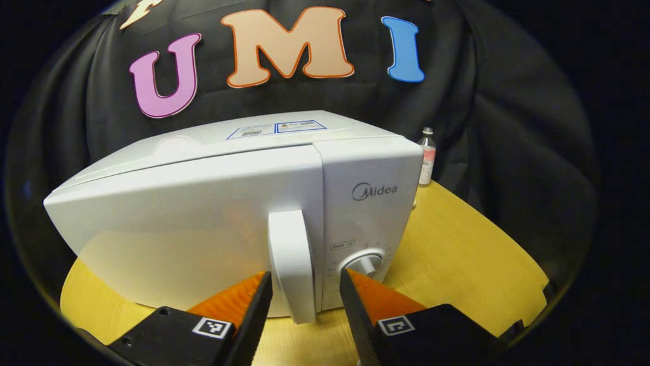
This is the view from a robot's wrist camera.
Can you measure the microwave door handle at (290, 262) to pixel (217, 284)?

It's about 0.099 m.

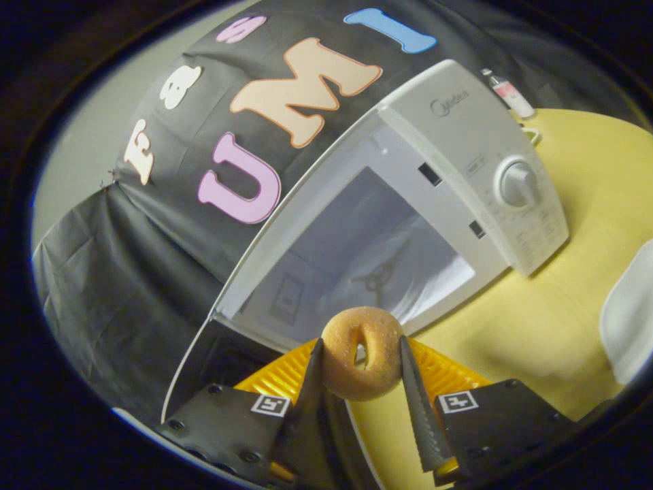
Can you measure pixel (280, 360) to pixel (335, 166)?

It's about 0.162 m.

